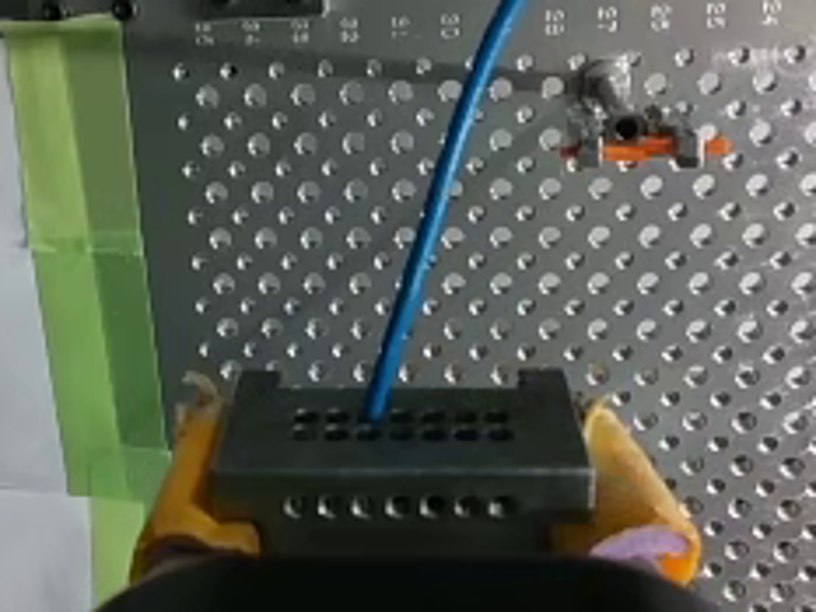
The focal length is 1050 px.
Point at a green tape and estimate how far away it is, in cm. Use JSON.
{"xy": [64, 54], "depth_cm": 43.6}
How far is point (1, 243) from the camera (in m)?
0.47
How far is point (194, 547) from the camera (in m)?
0.12
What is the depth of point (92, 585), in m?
0.51
